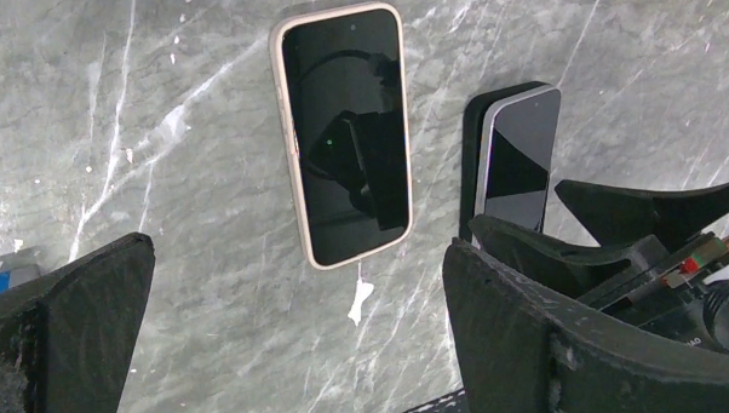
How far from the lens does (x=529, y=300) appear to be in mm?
99

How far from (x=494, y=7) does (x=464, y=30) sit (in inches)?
1.02

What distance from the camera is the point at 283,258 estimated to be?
32.1 cm

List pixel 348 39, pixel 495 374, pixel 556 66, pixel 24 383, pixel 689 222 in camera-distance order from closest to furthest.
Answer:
pixel 24 383 < pixel 495 374 < pixel 348 39 < pixel 689 222 < pixel 556 66

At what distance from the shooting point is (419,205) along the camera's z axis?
363mm

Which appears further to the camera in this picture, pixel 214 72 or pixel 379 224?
pixel 379 224

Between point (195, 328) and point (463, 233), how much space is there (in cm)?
19.9

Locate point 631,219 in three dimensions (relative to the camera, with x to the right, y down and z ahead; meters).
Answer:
(0.177, 0.009, 0.366)

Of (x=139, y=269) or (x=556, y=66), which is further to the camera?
(x=556, y=66)

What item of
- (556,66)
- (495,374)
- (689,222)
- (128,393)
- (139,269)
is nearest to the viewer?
(495,374)

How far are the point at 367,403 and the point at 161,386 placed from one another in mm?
168

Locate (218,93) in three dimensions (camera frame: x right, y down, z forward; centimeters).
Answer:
(-7.5, -5.8, 26.0)

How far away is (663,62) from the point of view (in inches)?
17.37

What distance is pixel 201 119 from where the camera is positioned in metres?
0.261

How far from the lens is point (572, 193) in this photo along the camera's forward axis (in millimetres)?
398

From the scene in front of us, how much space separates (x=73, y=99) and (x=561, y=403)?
23.1 cm

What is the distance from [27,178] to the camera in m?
0.228

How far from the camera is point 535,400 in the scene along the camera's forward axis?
9.1 centimetres

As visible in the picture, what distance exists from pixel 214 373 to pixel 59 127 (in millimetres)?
179

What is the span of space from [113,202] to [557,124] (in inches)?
11.77

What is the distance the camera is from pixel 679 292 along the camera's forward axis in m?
0.258

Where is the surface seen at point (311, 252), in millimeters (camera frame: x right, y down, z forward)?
(-32, 28, 315)

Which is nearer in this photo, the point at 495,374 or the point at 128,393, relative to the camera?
the point at 495,374
